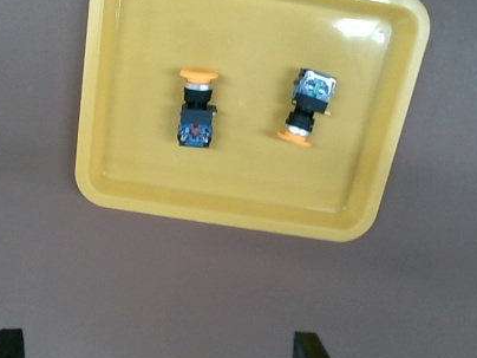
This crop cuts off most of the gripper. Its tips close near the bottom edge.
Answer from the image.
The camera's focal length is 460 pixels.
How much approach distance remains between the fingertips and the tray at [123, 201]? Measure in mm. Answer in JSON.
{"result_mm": 341}
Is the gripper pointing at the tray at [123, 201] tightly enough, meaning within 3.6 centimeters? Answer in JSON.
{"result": false}
